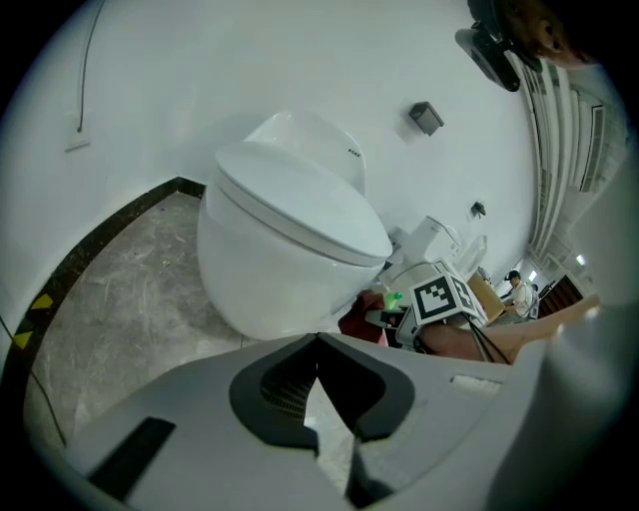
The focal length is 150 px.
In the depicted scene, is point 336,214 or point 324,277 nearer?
point 324,277

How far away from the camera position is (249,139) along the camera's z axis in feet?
1.032

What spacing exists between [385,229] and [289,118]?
961mm

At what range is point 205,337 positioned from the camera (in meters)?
0.326

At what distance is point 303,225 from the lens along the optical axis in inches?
4.93

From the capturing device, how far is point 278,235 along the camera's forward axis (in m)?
0.131

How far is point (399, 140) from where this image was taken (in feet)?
2.252

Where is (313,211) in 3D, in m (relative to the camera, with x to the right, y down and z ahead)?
(-0.005, -0.047, 0.149)

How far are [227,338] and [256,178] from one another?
0.429 meters

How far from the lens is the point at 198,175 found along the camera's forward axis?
0.655m

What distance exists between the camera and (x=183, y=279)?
0.397m

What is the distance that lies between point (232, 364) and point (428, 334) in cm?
22.2

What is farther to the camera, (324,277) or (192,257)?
(192,257)

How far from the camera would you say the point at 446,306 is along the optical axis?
15.5cm

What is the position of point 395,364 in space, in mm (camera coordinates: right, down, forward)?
(39, 54, 60)

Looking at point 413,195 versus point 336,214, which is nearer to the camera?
point 336,214

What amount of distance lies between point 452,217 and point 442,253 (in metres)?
0.550

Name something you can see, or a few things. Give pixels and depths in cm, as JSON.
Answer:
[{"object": "white toilet", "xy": [290, 240], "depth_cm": 13.3}]
